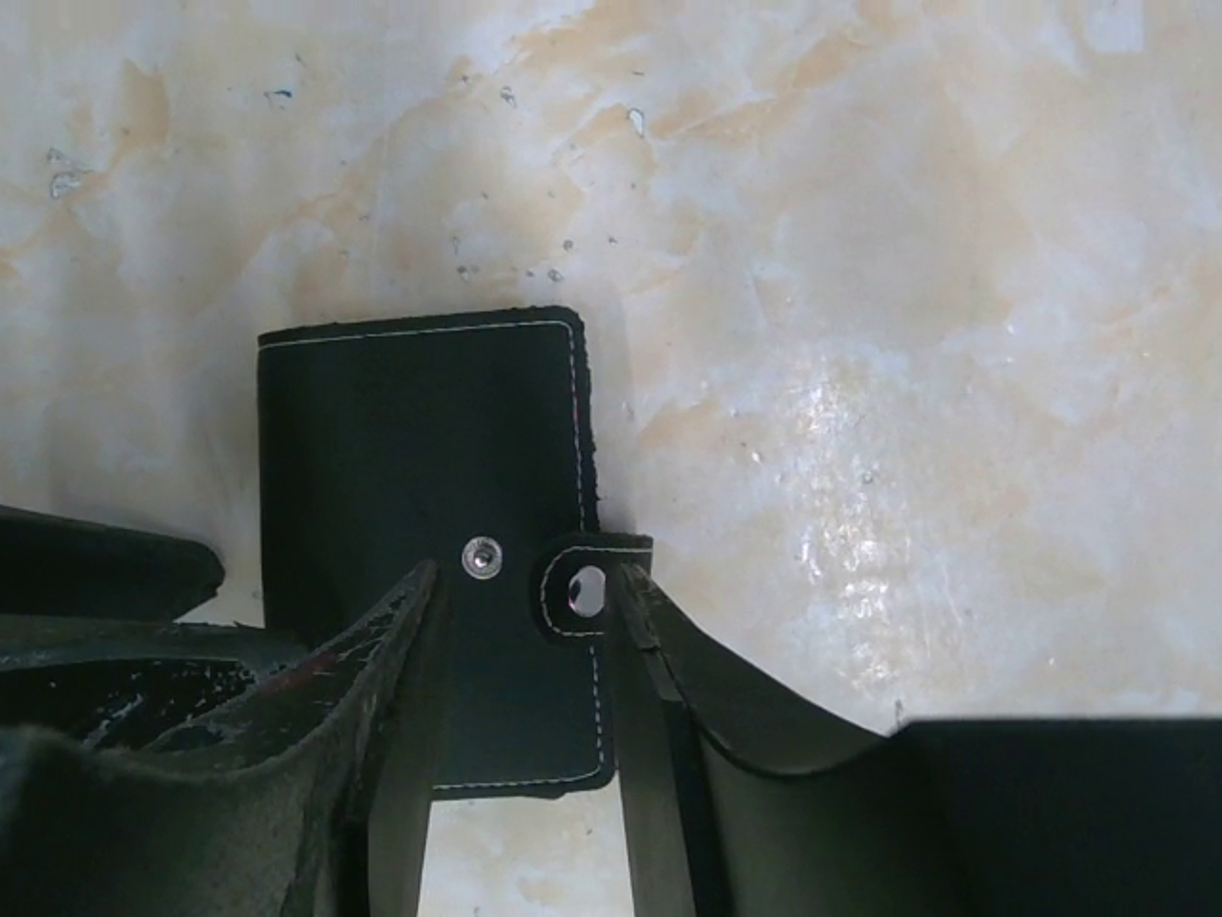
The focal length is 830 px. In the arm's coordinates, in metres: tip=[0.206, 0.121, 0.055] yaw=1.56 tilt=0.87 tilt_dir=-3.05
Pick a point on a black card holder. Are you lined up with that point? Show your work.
Black card holder: at (424, 411)
Spot straight below the gripper: (548, 558)
Gap right in the image ≈ -0.026 m
Gap up in the image ≈ 0.031 m
Image right, in the arm's axes = (cos(yaw), sin(yaw)) = (cos(1.56), sin(1.56)) = (0.011, 1.000)
Image up, in the arm's axes = (-sin(yaw), cos(yaw)) = (-1.000, 0.011)
Move = gap right × image right + gap up × image up = -0.026 × (0.011, 1.000) + 0.031 × (-1.000, 0.011) = (-0.031, -0.026) m
Goal = tip + move = (0.206, 0.121) + (-0.031, -0.026) = (0.175, 0.095) m
Length of the move = √((-0.031)² + (-0.026)²) = 0.040 m
Lined up (within 0.02 m)? 0.040 ≥ 0.02, so no
